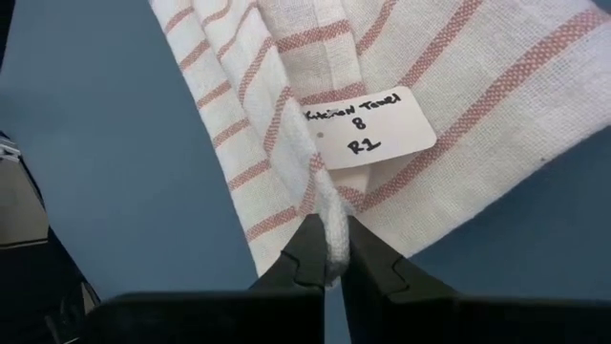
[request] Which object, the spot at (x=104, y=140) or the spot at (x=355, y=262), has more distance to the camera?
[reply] the spot at (x=104, y=140)
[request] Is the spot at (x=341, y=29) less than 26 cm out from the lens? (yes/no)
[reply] yes
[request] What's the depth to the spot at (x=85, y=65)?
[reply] 29.9 cm
